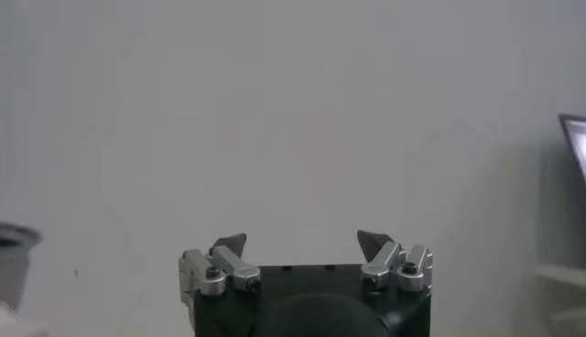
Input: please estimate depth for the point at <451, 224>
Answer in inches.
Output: Somewhere near 20.8in.
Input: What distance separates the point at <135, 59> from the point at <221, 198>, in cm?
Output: My estimate is 28.3cm.
